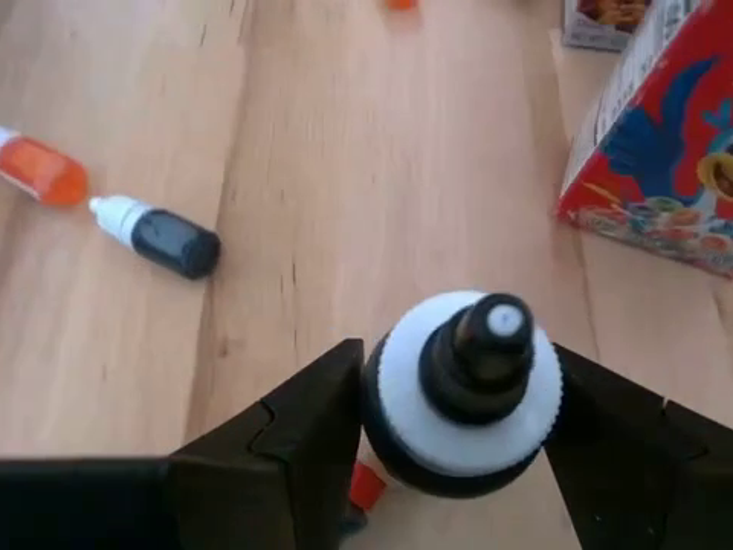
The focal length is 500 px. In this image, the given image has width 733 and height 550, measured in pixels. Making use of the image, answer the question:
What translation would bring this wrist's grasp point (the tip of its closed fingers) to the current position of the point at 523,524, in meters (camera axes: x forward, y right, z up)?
(0.035, 0.028, -0.055)

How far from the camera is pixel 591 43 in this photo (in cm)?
21.1

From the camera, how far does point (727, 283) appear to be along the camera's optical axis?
6.71 inches

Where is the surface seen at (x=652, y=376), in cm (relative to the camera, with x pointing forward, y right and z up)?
(15.9, 9.6, -3.4)

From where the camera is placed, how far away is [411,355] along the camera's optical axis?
0.268 feet

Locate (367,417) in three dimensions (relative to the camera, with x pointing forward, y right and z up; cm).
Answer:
(8.3, 0.0, -2.4)

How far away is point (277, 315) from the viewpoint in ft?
0.57

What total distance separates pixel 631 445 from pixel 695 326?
12.9cm

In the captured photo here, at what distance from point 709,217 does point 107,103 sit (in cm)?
23.0

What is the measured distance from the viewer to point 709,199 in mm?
136

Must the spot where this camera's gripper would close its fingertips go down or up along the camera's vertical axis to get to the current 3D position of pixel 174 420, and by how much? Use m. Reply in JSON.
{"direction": "down", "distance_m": 0.026}

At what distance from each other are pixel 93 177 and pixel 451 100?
14.6 cm

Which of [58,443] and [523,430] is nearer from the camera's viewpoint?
[523,430]

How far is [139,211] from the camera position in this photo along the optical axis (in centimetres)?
17.3

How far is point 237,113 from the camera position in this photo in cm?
20.8

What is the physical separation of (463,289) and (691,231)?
0.08m

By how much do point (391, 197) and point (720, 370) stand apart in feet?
0.43

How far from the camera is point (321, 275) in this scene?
17.8 cm

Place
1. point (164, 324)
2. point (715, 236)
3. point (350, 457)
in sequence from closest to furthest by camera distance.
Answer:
point (350, 457)
point (715, 236)
point (164, 324)

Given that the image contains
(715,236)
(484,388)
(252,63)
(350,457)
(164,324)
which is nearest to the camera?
(484,388)

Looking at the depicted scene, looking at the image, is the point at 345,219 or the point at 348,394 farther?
the point at 345,219

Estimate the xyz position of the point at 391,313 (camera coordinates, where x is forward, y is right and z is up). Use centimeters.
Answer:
(17.1, 0.9, -1.3)

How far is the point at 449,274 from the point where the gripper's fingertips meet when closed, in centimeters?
7.2

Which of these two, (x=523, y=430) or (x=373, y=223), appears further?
(x=373, y=223)

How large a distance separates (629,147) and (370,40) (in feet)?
0.44

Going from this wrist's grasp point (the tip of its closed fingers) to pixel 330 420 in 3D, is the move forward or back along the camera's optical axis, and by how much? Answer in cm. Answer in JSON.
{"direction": "back", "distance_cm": 3.1}

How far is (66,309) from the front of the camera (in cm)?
17.8
